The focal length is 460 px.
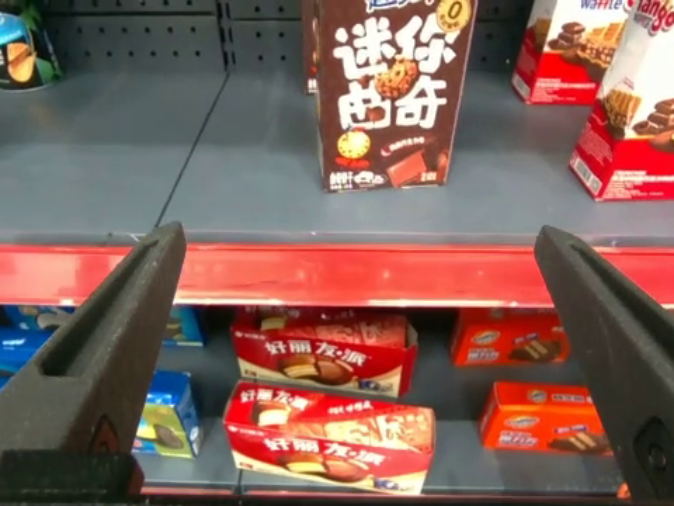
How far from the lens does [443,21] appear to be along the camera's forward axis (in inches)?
10.11

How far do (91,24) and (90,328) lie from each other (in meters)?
0.525

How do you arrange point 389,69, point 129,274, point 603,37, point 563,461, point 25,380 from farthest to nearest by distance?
point 563,461 > point 603,37 > point 389,69 > point 129,274 > point 25,380

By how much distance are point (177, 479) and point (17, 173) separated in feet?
1.328

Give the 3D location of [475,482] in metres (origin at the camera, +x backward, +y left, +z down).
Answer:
(-0.560, -0.171, 0.284)

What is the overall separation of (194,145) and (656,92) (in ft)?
1.077

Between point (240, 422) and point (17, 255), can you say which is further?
point (240, 422)

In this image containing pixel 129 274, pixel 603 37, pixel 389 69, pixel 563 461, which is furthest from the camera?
pixel 563 461

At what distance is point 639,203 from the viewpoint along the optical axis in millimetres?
313

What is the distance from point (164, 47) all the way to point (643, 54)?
0.451 meters

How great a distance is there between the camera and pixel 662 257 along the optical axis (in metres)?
0.280

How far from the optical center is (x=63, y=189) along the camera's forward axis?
1.080ft

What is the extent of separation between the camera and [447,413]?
24.41 inches

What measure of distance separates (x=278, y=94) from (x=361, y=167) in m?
0.191

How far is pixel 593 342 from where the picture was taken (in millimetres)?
98

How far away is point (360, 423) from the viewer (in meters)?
0.507

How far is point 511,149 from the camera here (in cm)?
36.6

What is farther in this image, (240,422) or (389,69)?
(240,422)

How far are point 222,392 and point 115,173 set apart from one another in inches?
15.34

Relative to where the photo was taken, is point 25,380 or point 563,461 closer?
point 25,380

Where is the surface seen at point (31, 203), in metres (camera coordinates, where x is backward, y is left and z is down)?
(-0.316, 0.217, -0.035)

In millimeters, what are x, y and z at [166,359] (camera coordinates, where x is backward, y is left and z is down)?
(-674, 255, 159)

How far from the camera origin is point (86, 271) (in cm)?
28.8
